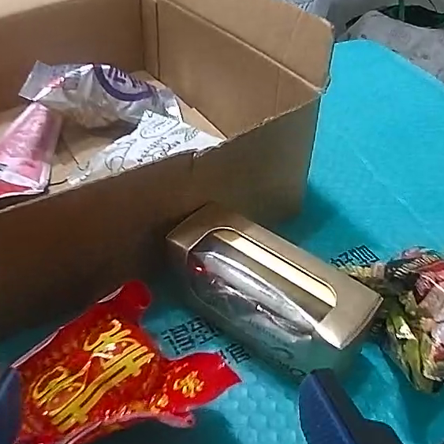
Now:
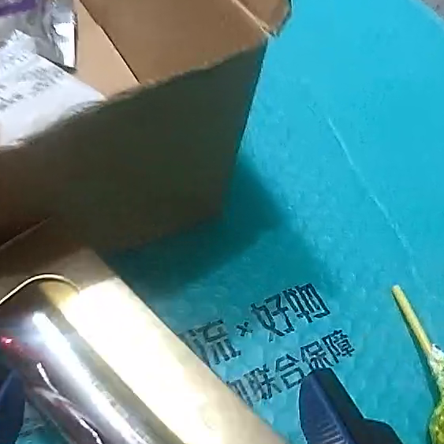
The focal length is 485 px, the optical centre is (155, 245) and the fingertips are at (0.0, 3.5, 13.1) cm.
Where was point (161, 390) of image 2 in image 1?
[300, 266]
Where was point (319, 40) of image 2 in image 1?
[344, 102]
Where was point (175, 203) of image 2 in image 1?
[275, 200]
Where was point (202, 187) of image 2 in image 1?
[289, 192]
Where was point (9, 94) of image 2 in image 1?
[170, 141]
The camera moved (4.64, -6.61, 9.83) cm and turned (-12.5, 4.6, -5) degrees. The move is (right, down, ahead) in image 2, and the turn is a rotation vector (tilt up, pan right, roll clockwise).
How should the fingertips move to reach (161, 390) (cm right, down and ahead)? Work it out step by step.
In image 1: (300, 266)
Lens distortion: small
With the camera's turn undone = (300, 266) rotated by (12.5, -4.6, 5) degrees = (262, 171)
Disparity in y = 171 - 390 = -219 px
Pixels from centre = 171 - 245 = -74 px
Depth = (focal length * move down - pixels from centre * move ahead) / disparity = (485 * (-6.61) - (-74) * 9.83) / (-219) = (-3205.85 - (-727.42)) / (-219) = -2478.43 / (-219) = 11.3 cm
Right of the camera = (x - centre x) * depth / focal length = (161 - 155) * 11.3 / 485 = 0.1 cm
Down from the camera = (y - centre y) * depth / focal length = (390 - 245) * 11.3 / 485 = 3.4 cm
From the fingertips = (right, down, depth) - fingertips = (0.1, 3.4, 11.3) - (0.0, 3.5, 13.1) = (0.1, -0.1, -1.8) cm
Between the fingers? yes
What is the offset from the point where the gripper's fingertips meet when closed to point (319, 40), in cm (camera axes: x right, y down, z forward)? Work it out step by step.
In image 1: (344, 102)
Lens distortion: too large to triangulate
Depth ~ 26.7 cm
Right of the camera ~ 10.1 cm
Down from the camera ~ -12.6 cm
From the fingertips = (right, down, depth) - fingertips = (10.1, -12.6, 26.7) - (0.0, 3.5, 13.1) = (10.1, -16.1, 13.6) cm
Between the fingers? no
